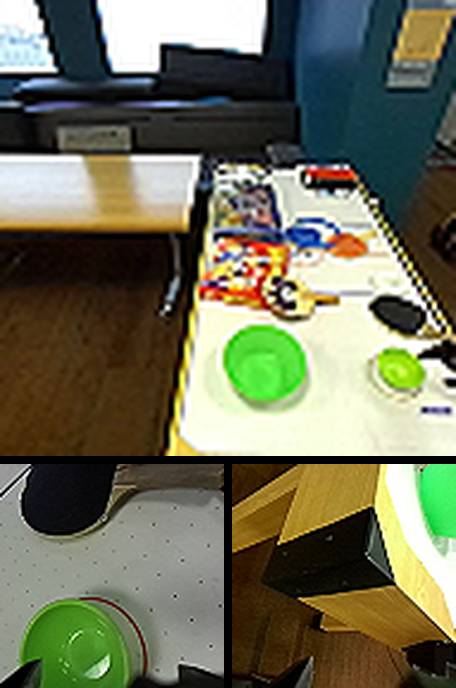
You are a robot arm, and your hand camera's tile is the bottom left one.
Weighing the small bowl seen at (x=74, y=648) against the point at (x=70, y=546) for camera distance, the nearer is the small bowl seen at (x=74, y=648).
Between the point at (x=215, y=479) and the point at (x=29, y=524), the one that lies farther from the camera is the point at (x=29, y=524).
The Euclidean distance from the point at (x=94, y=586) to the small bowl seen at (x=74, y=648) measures 2.9 inches.
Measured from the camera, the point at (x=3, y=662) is 11.0 inches away.
